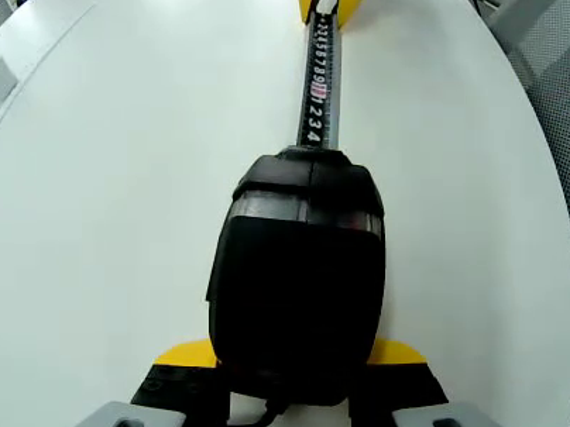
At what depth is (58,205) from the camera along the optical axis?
6.90 inches

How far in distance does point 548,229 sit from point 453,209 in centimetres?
8.7

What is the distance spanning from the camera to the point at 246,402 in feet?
0.399

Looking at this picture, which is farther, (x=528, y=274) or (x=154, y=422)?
(x=528, y=274)

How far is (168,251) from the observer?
15.9 cm

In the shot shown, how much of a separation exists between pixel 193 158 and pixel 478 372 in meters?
0.217

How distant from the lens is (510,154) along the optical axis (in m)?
0.177

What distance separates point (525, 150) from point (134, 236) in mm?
291

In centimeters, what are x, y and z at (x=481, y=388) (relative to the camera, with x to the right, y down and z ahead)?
(10.9, 10.1, 11.9)

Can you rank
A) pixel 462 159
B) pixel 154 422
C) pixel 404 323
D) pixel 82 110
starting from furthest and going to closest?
pixel 82 110, pixel 462 159, pixel 404 323, pixel 154 422

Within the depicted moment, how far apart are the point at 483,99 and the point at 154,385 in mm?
285

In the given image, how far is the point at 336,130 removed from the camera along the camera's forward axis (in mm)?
185

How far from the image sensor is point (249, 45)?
0.760 feet

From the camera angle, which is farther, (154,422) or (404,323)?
(404,323)

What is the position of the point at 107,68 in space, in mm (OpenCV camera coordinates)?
(-182, -144, 238)

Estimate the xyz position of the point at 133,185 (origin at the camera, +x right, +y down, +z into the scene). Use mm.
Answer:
(-100, -18, 178)

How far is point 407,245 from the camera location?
15.5 cm

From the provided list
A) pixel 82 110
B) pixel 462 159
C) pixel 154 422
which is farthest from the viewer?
pixel 82 110

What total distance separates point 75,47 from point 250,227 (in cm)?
40.6

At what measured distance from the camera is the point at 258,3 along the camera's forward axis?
0.269 meters

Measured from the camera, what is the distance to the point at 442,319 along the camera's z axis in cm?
13.8

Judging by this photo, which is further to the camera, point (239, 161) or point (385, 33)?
point (385, 33)

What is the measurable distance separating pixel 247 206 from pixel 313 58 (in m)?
0.184
